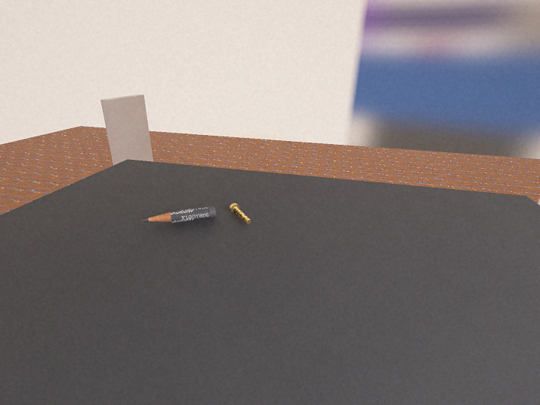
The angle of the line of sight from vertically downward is 65°.
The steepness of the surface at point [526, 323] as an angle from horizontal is 0°.
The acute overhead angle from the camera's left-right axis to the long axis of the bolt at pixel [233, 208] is 60°.
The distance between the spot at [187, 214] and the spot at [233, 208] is 7 cm.
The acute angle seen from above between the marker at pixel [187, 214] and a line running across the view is 18°.
